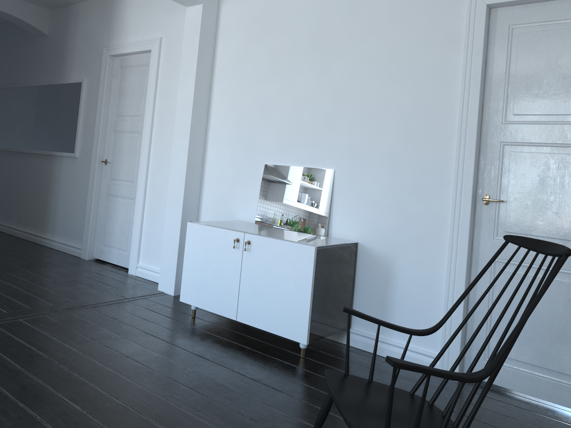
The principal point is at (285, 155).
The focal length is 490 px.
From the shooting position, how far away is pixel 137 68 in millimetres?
5439

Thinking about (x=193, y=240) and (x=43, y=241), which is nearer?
(x=193, y=240)

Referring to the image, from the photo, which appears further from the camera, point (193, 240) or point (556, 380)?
point (193, 240)

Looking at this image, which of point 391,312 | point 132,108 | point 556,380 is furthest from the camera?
point 132,108

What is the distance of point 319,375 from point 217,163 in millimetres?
2147

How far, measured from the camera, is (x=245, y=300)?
11.1 ft

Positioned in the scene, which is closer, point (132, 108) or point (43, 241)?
point (132, 108)

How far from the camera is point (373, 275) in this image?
11.3 ft

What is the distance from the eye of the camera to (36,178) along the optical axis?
6.49 meters

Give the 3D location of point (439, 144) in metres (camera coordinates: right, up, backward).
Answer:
(1.01, 0.08, -3.23)

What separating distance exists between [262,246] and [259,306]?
0.40 metres

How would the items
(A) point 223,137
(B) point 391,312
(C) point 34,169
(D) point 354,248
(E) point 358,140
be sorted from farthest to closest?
(D) point 354,248 → (C) point 34,169 → (A) point 223,137 → (E) point 358,140 → (B) point 391,312

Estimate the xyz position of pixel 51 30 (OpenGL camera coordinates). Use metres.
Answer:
(-3.14, 1.68, -6.59)

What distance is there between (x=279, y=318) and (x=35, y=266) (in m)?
3.14

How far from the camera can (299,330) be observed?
10.2 feet

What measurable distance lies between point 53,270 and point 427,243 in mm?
3717

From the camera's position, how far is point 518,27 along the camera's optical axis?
10.0 feet

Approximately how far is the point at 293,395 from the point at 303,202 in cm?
152

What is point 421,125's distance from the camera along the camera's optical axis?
131 inches

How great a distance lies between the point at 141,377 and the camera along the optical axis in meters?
2.67

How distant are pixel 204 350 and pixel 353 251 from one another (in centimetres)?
730

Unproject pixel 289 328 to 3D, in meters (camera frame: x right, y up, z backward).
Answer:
(0.03, -1.11, -3.15)

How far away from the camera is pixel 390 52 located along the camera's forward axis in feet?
11.5
